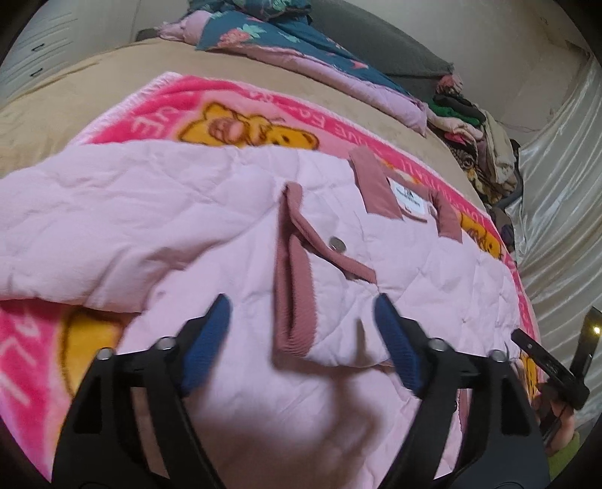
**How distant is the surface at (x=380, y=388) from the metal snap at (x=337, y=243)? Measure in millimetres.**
about 116 mm

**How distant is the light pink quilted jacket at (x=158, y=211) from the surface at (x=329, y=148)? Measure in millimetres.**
about 324 mm

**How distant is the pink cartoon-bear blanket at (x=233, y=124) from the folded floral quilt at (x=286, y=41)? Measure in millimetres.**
about 847 mm

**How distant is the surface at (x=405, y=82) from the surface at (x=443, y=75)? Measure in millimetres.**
about 380 mm

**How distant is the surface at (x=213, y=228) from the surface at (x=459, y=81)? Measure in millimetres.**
about 2137 mm

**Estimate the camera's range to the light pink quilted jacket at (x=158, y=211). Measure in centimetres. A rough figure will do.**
about 14 cm

